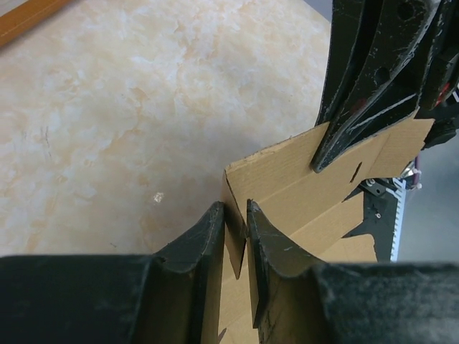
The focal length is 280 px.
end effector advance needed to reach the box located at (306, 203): 5 centimetres.
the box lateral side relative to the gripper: Right.
